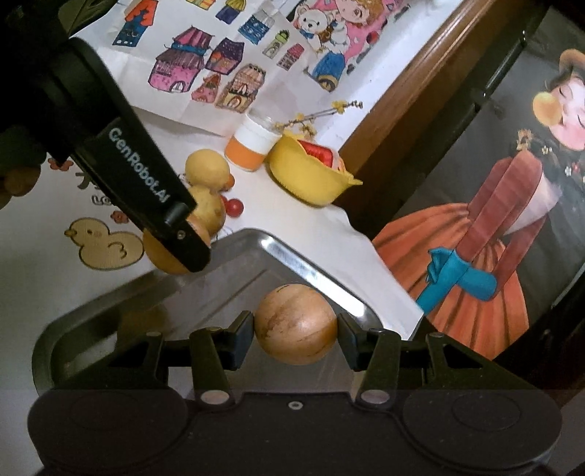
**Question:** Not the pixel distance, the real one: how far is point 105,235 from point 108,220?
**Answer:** 2.1 cm.

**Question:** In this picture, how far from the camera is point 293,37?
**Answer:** 39.9 cm.

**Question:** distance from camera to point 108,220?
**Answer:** 20.2 cm.

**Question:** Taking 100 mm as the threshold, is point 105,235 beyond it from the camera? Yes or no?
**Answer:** Yes.

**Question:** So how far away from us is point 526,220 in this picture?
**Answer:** 60.5 cm.

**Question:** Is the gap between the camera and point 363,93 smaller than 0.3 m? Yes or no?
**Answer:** No.

